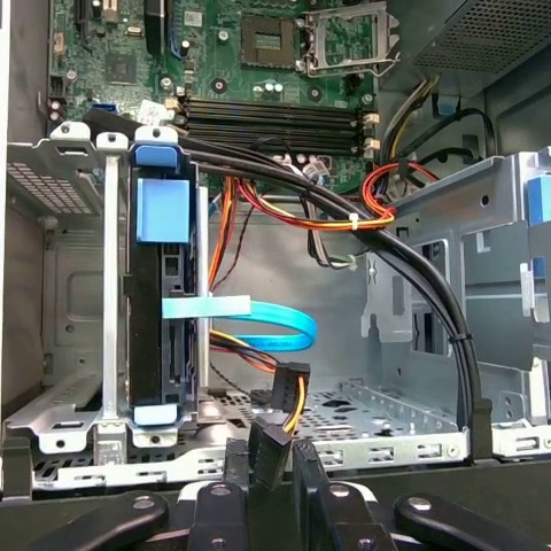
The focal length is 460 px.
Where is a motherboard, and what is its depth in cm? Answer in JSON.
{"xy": [217, 69], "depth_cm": 34.1}
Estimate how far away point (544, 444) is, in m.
0.200
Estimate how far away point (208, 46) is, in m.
0.340
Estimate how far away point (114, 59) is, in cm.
32.6
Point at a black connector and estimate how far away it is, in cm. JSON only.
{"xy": [269, 444], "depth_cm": 16.1}
